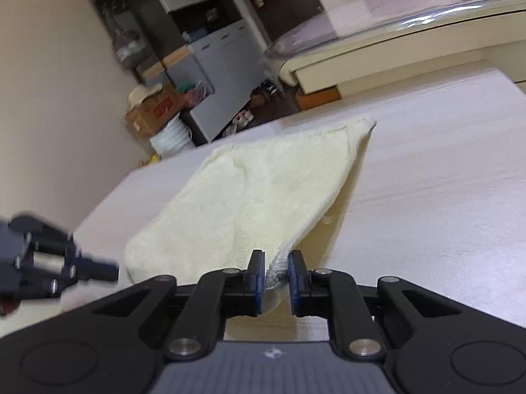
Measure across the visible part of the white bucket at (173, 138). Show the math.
True span ≈ 29.7 cm
Edges: (156, 152), (188, 129)
Span in the image = √((188 − 156)² + (152 − 129)²) = 39 px
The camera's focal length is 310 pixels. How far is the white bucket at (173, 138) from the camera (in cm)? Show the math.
Depth = focal length × true span ÷ span in the image = 310 × 29.7 ÷ 39 = 236.1 cm
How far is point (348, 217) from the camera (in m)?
0.232
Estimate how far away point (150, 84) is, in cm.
242.5
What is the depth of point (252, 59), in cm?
311.9
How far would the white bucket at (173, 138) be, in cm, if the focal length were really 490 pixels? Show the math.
Depth = focal length × true span ÷ span in the image = 490 × 29.7 ÷ 39 = 373.2 cm
